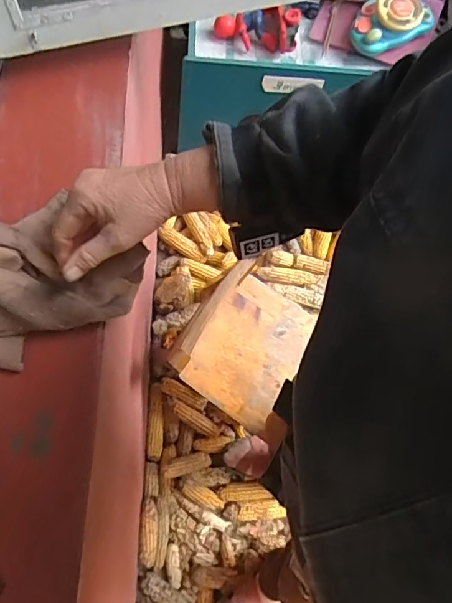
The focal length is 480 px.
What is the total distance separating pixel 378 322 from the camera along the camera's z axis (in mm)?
211

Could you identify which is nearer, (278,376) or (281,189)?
(281,189)

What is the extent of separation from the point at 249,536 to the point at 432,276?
49.82 inches

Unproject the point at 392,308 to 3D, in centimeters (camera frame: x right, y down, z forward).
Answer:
(6.9, 0.2, 20.7)

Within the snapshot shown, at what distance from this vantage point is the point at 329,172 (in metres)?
0.379

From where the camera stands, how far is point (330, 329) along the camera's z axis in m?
0.226

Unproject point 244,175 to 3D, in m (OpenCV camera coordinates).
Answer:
(0.015, -0.104, 0.396)

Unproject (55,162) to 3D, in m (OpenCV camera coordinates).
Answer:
(-0.209, -0.170, 0.576)

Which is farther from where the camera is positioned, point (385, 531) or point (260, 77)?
point (260, 77)

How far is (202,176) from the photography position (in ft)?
1.301

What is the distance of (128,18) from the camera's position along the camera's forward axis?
22.93 inches

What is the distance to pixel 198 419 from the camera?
1.332 m

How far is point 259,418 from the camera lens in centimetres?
106.2

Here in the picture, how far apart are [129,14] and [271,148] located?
344mm

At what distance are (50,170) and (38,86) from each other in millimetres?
123

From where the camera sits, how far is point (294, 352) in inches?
43.27

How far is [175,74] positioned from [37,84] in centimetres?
80.6

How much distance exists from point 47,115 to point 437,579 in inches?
23.88

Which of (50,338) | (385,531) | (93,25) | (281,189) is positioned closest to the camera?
(385,531)

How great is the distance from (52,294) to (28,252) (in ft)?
0.153

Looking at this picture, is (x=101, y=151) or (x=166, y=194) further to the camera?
(x=101, y=151)

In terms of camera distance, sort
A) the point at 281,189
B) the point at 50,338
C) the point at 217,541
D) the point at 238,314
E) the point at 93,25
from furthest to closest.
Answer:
the point at 217,541, the point at 238,314, the point at 93,25, the point at 50,338, the point at 281,189

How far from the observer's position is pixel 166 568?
1.229 metres
